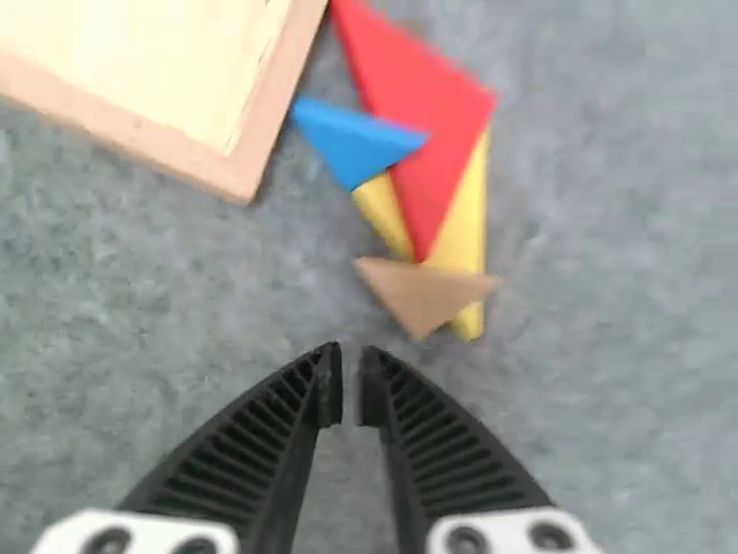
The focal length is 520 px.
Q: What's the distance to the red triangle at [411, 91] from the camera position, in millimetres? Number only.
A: 176
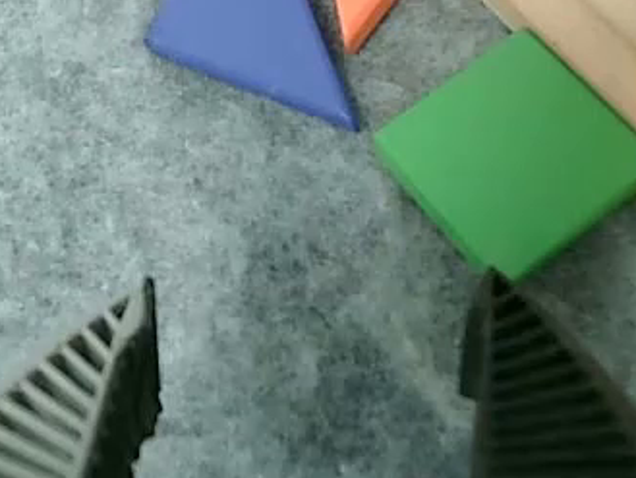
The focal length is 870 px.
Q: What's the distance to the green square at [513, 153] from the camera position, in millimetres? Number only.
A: 155
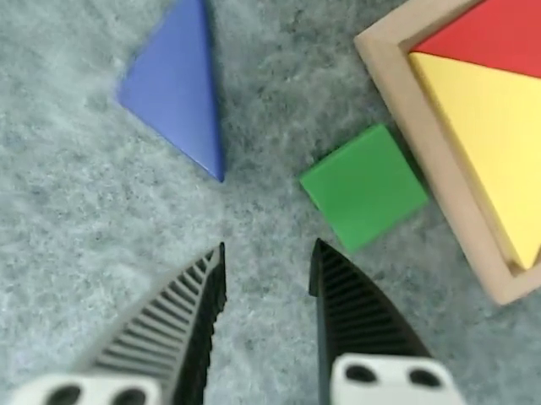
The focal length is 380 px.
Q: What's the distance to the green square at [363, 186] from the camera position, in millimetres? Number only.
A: 140
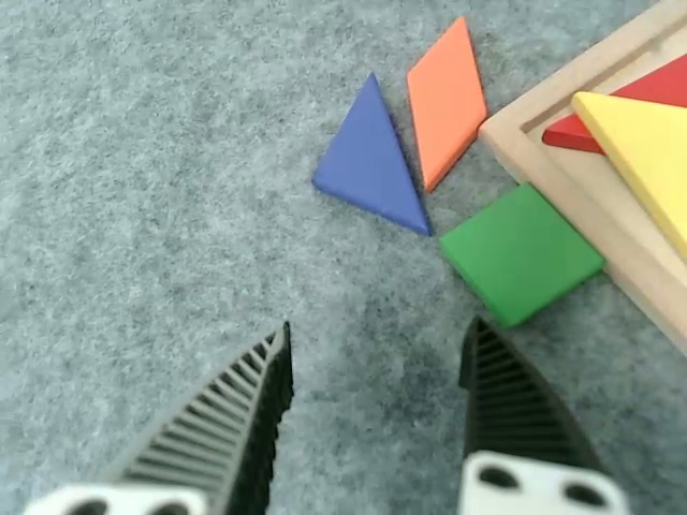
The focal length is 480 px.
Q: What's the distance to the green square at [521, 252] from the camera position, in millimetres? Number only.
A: 151
